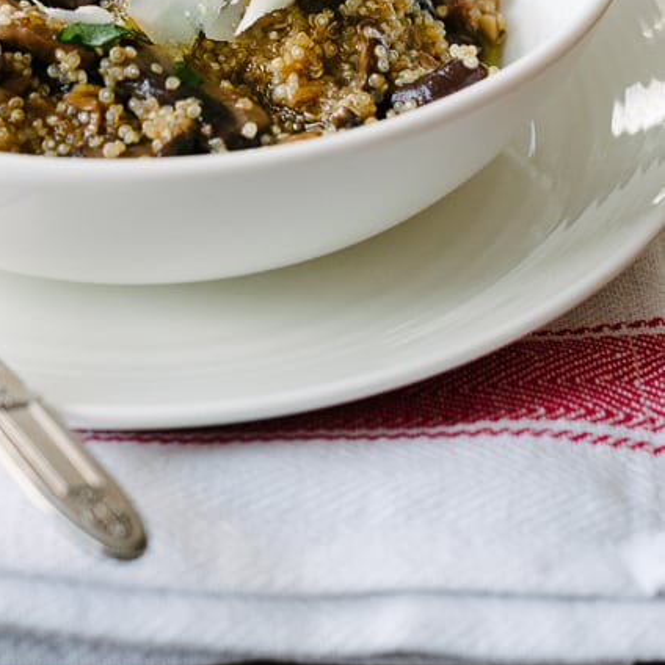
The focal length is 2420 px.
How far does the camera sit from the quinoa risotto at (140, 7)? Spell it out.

Forty-four centimetres.

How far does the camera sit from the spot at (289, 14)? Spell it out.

Forty-five centimetres.

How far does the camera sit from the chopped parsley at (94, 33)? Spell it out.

Forty-four centimetres.

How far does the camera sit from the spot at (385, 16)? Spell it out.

Forty-five centimetres.

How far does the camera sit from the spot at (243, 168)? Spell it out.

Thirty-eight centimetres.

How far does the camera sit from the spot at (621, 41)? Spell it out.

Forty-seven centimetres.

